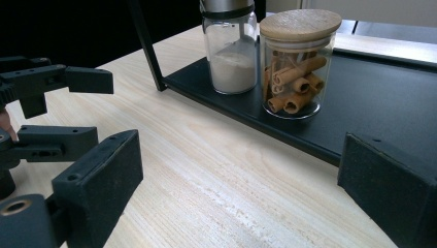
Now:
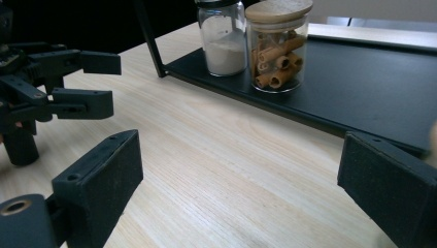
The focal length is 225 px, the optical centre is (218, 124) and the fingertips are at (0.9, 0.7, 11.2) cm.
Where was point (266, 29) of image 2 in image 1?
[284, 48]
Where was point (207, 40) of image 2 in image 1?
[213, 53]
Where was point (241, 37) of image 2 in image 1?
[251, 47]
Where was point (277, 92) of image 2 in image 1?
[293, 118]
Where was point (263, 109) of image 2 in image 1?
[277, 138]
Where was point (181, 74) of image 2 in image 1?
[183, 90]
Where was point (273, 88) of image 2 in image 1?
[288, 113]
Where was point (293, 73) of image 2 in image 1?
[312, 97]
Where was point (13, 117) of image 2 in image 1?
out of view
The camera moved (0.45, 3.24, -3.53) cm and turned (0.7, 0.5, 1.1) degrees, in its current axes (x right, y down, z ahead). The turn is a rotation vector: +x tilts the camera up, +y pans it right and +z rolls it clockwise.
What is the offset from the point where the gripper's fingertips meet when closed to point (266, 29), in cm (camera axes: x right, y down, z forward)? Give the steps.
In image 1: (284, 48)
Lens distortion: small
Without the rotation = (284, 48) rotated by (-0.7, -0.5, -1.1) degrees = (280, 50)
Parallax in y = 50 - 29 = 21 px
Pixels from centre = 50 - 124 = -74 px
Depth = (focal length * move down - pixels from centre * move ahead) / parallax = (225 * 3.24 - (-74) * (-3.53)) / 21 = (729 - 261.22) / 21 = 467.78 / 21 = 22.3 cm
Right of the camera = (x - centre x) * depth / focal length = (266 - 218) * 22.3 / 225 = 4.8 cm
Down from the camera = (y - centre y) * depth / focal length = (29 - 124) * 22.3 / 225 = -9.4 cm
From the fingertips = (right, down, depth) - fingertips = (4.8, -9.4, 22.3) - (0.9, 0.7, 11.2) = (3.9, -10.1, 11.1) cm
Would the fingertips close on that exact spot? no
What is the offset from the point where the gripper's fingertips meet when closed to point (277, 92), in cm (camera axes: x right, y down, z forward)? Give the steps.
In image 1: (293, 118)
Lens distortion: small
Without the rotation = (293, 118) rotated by (-0.7, -0.5, -1.1) degrees = (291, 119)
Parallax in y = 119 - 92 = 27 px
Pixels from centre = 119 - 124 = -5 px
Depth = (focal length * move down - pixels from centre * move ahead) / parallax = (225 * 3.24 - (-5) * (-3.53)) / 27 = (729 - 17.65) / 27 = 711.35 / 27 = 26.3 cm
Right of the camera = (x - centre x) * depth / focal length = (277 - 218) * 26.3 / 225 = 6.9 cm
Down from the camera = (y - centre y) * depth / focal length = (92 - 124) * 26.3 / 225 = -3.7 cm
From the fingertips = (right, down, depth) - fingertips = (6.9, -3.7, 26.3) - (0.9, 0.7, 11.2) = (6.0, -4.4, 15.1) cm
Would the fingertips close on that exact spot? no
